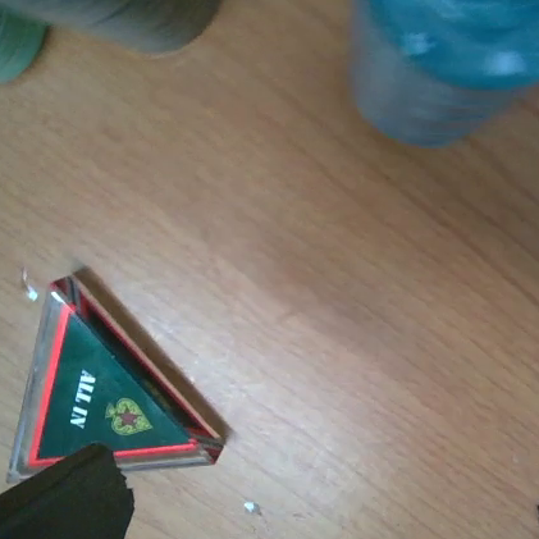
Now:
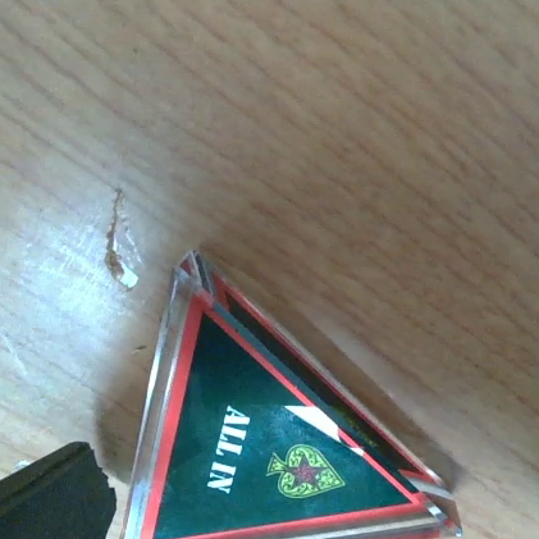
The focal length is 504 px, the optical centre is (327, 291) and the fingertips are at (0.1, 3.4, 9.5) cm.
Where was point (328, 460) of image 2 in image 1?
[142, 410]
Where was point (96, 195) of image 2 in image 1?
[13, 247]
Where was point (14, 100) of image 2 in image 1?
out of view
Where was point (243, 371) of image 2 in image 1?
[91, 349]
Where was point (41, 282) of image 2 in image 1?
out of view
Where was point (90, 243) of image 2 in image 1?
[11, 274]
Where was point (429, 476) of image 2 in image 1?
[206, 429]
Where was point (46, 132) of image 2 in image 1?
out of view
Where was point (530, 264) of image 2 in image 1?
[252, 286]
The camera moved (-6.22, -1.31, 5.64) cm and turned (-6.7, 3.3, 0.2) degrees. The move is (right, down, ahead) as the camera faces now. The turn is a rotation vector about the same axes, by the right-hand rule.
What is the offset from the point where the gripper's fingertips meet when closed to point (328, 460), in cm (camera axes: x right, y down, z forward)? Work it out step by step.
Match in image 1: (142, 410)
Lens distortion: small
Without the rotation = (142, 410) rotated by (6.7, -3.3, -0.2) degrees = (113, 352)
Disparity in x = 113 - 328 = -215 px
Pixels from centre = 113 - 327 = -214 px
Depth = (focal length × move right - pixels from centre × move ahead) / disparity = (504 × (-6.22) - (-214) × 5.64) / (-215) = (-3134.88 - (-1206.96)) / (-215) = -1927.92 / (-215) = 9.0 cm
Right of the camera = (x - centre x) × depth / focal length = (328 - 327) × 9.0 / 504 = 0.0 cm
Down from the camera = (y - centre y) × depth / focal length = (460 - 291) × 9.0 / 504 = 3.0 cm
From the fingertips = (right, down, depth) - fingertips = (0.0, 3.0, 9.0) - (0.1, 3.4, 9.5) = (-0.1, -0.4, -0.5) cm
Between the fingers? yes
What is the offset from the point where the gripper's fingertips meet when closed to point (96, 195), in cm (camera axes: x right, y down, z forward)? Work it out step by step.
Match in image 1: (13, 247)
Lens distortion: small
Without the rotation = (13, 247) rotated by (6.7, -3.3, -0.2) degrees = (-35, 185)
Disparity in x = -35 - 96 = -131 px
Pixels from centre = -35 - 327 = -362 px
Depth = (focal length × move right - pixels from centre × move ahead) / disparity = (504 × (-6.22) - (-362) × 5.64) / (-131) = (-3134.88 - (-2041.68)) / (-131) = -1093.2 / (-131) = 8.3 cm
Right of the camera = (x - centre x) × depth / focal length = (96 - 327) × 8.3 / 504 = -3.8 cm
Down from the camera = (y - centre y) × depth / focal length = (195 - 291) × 8.3 / 504 = -1.6 cm
From the fingertips = (right, down, depth) - fingertips = (-3.8, -1.6, 8.3) - (0.1, 3.4, 9.5) = (-3.9, -5.0, -1.2) cm
Between the fingers? no
